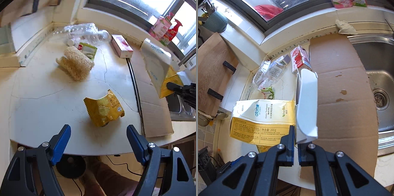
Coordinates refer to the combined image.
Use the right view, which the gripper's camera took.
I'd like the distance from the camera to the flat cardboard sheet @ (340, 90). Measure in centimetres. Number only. 20.3
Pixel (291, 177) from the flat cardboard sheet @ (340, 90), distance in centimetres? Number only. 24.9
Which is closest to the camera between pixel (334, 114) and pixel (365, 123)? pixel (365, 123)
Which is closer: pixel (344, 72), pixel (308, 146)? pixel (308, 146)
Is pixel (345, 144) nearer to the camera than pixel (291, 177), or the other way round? pixel (345, 144)
